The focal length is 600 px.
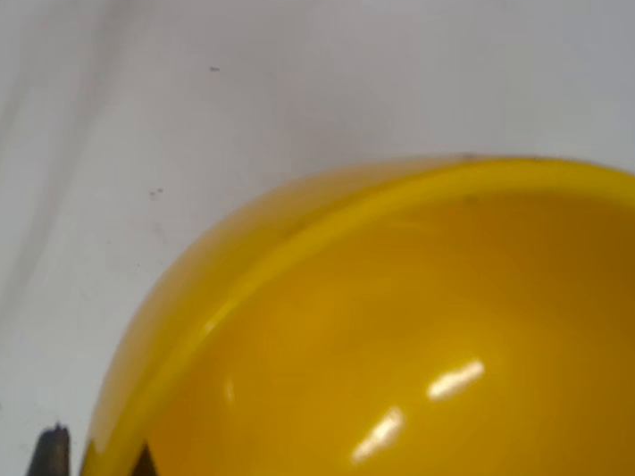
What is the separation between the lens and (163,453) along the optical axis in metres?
0.12

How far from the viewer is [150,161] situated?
0.21 meters

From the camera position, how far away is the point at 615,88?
228 mm

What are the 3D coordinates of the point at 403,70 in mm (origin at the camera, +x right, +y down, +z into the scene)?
(27, -53, 220)

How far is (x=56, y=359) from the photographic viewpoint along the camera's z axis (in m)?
0.21

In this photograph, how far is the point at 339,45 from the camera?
217mm

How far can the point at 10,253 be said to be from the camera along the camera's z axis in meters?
0.20

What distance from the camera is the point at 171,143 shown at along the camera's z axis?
211 millimetres

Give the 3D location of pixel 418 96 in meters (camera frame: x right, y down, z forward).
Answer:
(0.031, -0.045, 0.221)

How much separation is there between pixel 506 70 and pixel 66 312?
16.6 cm

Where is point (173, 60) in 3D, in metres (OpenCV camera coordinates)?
(-0.049, -0.059, 0.209)

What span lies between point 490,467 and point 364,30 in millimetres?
127

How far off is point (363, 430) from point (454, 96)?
0.377ft

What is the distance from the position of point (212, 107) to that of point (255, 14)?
35mm

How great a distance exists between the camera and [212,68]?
0.21m

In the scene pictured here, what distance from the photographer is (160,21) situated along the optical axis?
0.21 m
